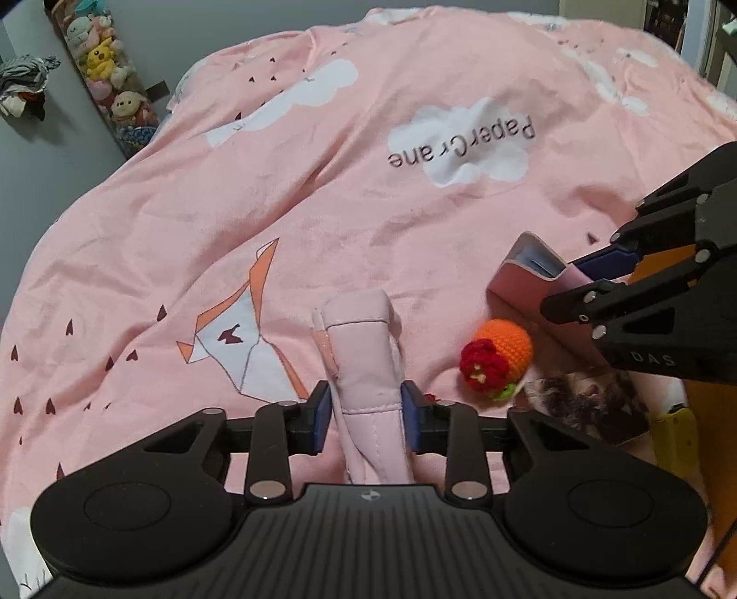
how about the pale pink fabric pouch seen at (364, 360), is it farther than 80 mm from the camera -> yes
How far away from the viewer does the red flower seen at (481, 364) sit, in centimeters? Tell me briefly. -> Along the camera's viewing axis, the red flower seen at (481, 364) is 18.2 cm out.
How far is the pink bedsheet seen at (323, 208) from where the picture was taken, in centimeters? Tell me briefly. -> The pink bedsheet seen at (323, 208) has a depth from the camera of 27.1 cm.
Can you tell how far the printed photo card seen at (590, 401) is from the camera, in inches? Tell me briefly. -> Along the camera's viewing axis, the printed photo card seen at (590, 401) is 6.6 in out.
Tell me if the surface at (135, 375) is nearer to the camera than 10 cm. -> no
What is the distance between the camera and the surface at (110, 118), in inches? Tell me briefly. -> The surface at (110, 118) is at a depth of 43.3 in.
